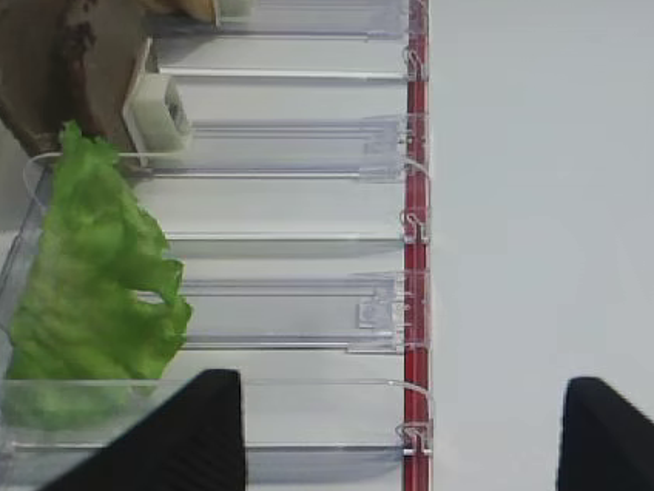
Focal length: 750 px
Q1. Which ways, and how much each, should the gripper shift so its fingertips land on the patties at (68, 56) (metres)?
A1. 0.140m to the left, then 0.030m up, then 0.217m forward.

